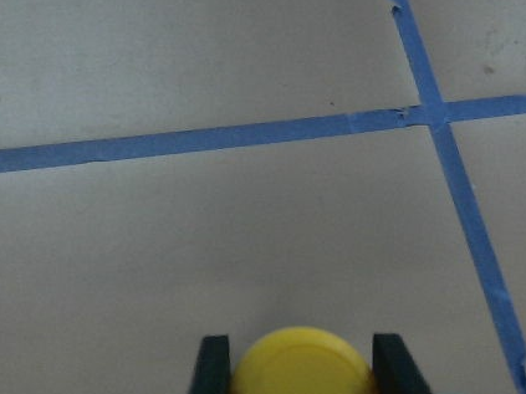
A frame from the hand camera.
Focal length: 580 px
Tell me the distance between the camera and the yellow cap. In cm, please. Tell me briefly.
=> The depth of the yellow cap is 13.9 centimetres.
